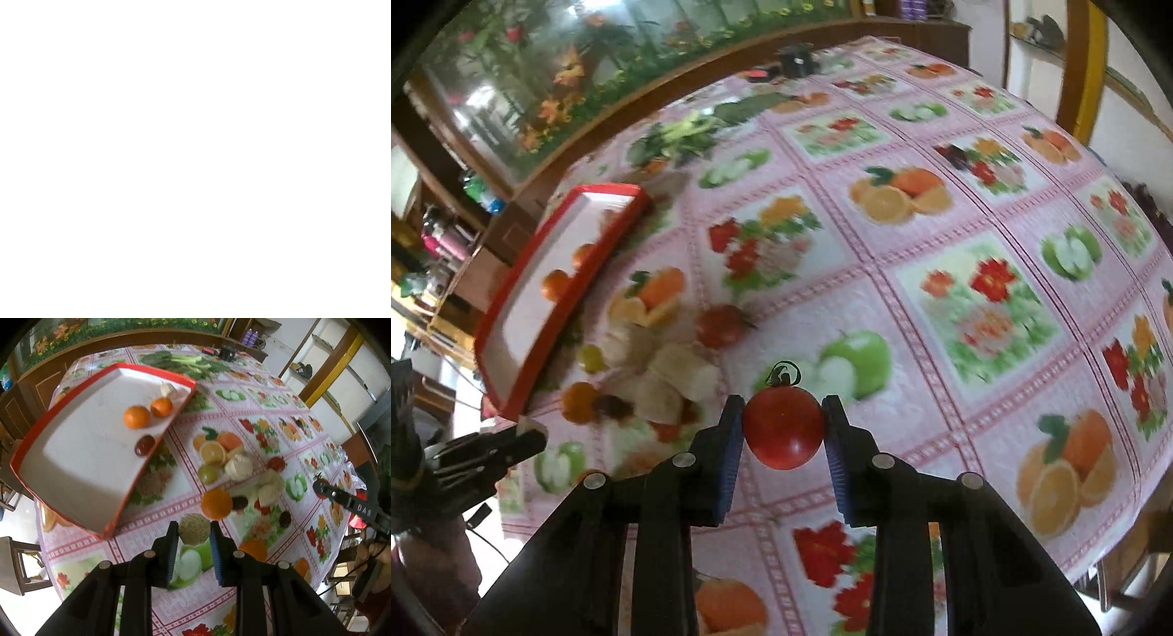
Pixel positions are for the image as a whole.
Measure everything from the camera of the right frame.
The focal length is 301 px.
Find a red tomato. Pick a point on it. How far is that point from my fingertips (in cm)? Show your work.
Where the fingertips would meet: at (782, 408), depth ≈ 12.9 cm
Red tomato: at (785, 425), depth ≈ 10.4 cm
Forward = object depth − fingertip depth = 10.4 − 12.9 = -2.5 cm
Right of the fingertips ≈ 0.1 cm
Down from the fingertips ≈ -0.1 cm
Total distance = √(forward² + right² + down²) = √((-2.5)² + 0.1² + (-0.1)²) = 2.5 cm
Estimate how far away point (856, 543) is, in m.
0.124
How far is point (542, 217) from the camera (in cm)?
41.9
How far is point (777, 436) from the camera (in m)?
0.103
